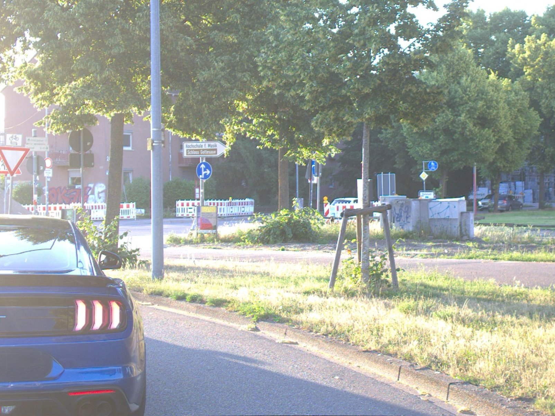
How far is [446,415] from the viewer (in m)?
8.69

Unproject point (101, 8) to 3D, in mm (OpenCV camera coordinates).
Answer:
(-3021, -3410, 20471)

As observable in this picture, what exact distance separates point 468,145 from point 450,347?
201 feet

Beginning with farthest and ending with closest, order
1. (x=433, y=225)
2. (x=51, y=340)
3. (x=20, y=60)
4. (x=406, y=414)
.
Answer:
(x=433, y=225)
(x=20, y=60)
(x=406, y=414)
(x=51, y=340)

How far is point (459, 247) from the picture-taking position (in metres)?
31.2

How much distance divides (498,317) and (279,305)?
2855 mm

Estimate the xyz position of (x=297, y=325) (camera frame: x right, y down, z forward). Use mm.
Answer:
(226, 1327, 13548)

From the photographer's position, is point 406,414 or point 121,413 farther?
point 406,414

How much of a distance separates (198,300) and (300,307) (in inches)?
81.6

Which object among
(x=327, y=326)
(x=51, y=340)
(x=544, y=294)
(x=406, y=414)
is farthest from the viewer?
(x=544, y=294)

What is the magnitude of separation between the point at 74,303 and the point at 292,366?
189 inches

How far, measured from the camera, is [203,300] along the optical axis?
1661 centimetres

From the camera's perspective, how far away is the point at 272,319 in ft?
44.7

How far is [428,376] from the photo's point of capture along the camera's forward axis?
32.1 ft

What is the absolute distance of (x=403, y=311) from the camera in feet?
48.5

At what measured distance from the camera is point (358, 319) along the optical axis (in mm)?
13925

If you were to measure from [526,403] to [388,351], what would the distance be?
306 centimetres

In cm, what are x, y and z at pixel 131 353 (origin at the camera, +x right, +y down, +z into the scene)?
(-82, 81, 668)

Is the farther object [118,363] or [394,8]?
[394,8]

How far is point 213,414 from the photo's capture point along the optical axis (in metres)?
8.64

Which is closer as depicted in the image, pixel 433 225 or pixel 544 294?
pixel 544 294

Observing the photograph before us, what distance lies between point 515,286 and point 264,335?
23.3 feet

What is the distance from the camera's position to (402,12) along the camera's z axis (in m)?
15.2
